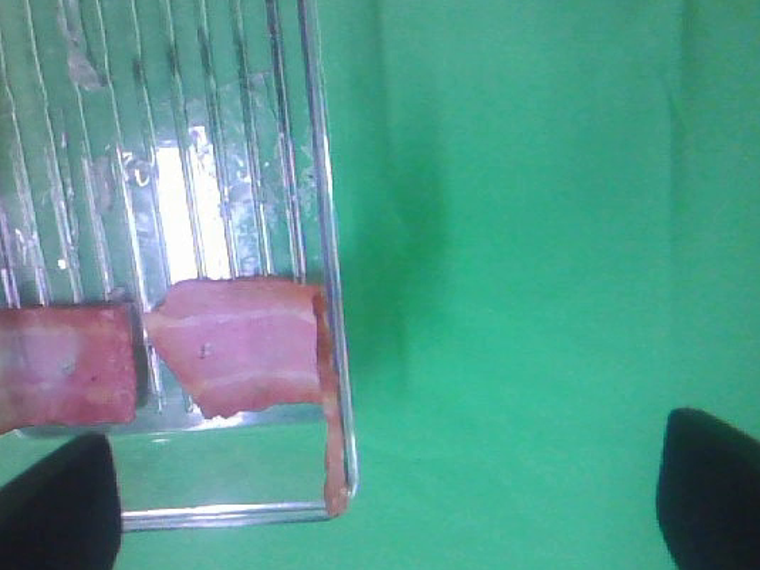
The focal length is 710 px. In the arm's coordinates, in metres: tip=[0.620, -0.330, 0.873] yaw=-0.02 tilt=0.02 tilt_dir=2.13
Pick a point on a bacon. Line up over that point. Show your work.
Bacon: at (3, 370)
Where the gripper would land: (372, 253)
Offset right in the picture ≈ -0.123 m
Offset up in the picture ≈ -0.039 m
Picture right, in the arm's axes = (cos(yaw), sin(yaw)) = (cos(-0.02), sin(-0.02)) = (1.000, -0.020)
Picture up, in the arm's axes = (-sin(yaw), cos(yaw)) = (0.020, 1.000)
Move = offset right × picture right + offset up × picture up = -0.123 × (1.000, -0.020) + (-0.039) × (0.020, 1.000) = (-0.124, -0.037) m
Target = tip + move = (0.620, -0.330) + (-0.124, -0.037) = (0.496, -0.367) m
Distance to move = √((-0.124)² + (-0.037)²) = 0.129 m
Lined up before moving (within 0.02 m)? 0.129 ≥ 0.02, so no
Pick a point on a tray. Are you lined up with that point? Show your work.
Tray: at (149, 118)
Where the gripper would land: (372, 253)
Offset right in the picture ≈ -0.072 m
Offset up in the picture ≈ 0.043 m
Picture right, in the arm's axes = (cos(yaw), sin(yaw)) = (cos(-0.02), sin(-0.02)) = (1.000, -0.020)
Picture up, in the arm's axes = (-sin(yaw), cos(yaw)) = (0.020, 1.000)
Move = offset right × picture right + offset up × picture up = -0.072 × (1.000, -0.020) + 0.043 × (0.020, 1.000) = (-0.071, 0.044) m
Target = tip + move = (0.620, -0.330) + (-0.071, 0.044) = (0.549, -0.286) m
Distance to move = √((-0.071)² + 0.044²) = 0.084 m
Lined up (within 0.02 m)? 0.084 ≥ 0.02, so no
